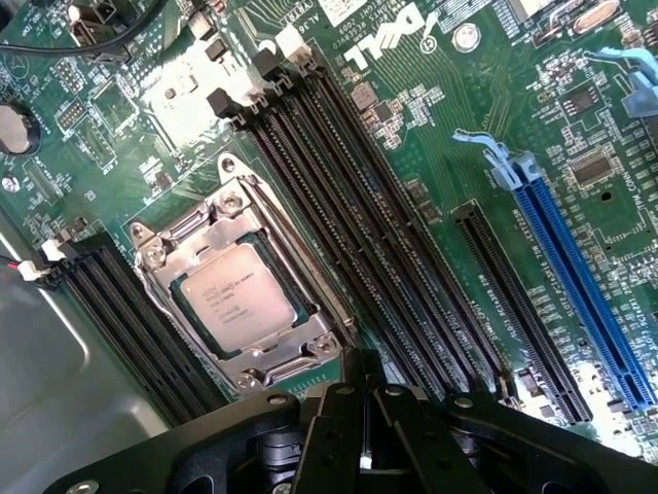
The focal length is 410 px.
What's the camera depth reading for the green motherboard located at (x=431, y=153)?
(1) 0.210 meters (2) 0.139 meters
2
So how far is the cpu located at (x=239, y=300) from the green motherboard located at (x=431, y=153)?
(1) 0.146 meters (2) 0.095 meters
2
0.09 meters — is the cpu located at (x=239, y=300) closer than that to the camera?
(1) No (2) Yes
1
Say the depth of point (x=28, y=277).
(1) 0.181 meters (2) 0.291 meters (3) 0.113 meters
1
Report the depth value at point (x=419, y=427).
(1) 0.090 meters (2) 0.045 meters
1
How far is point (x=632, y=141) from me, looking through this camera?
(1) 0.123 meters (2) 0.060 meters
1
